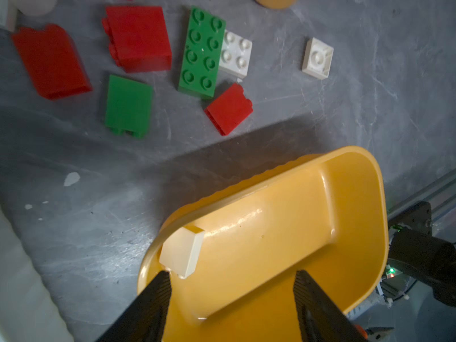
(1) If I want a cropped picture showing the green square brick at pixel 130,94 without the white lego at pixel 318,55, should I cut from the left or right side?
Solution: right
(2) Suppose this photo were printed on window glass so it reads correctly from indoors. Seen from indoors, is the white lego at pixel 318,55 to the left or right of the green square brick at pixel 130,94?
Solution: right
